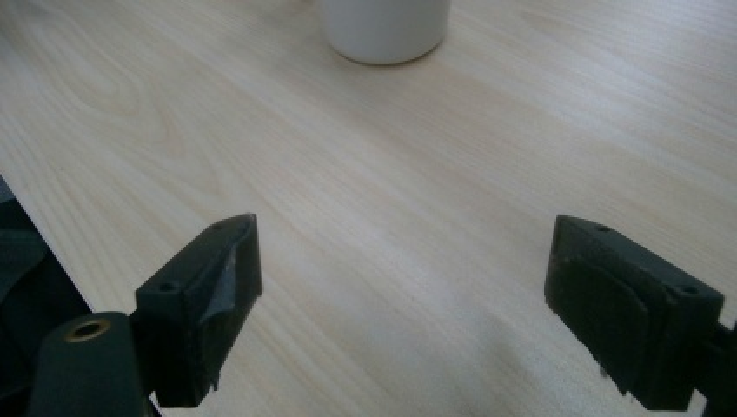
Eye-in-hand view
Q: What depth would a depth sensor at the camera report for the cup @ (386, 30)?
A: 185 mm
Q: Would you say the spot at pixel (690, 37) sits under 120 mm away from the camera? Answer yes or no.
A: no
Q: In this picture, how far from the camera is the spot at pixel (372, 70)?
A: 201 mm
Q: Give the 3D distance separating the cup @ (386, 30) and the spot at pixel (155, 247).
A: 144 mm
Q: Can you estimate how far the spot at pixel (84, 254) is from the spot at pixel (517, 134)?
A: 192 mm
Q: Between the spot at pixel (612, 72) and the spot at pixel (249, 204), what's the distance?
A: 188 mm
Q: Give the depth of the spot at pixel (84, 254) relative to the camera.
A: 153 mm
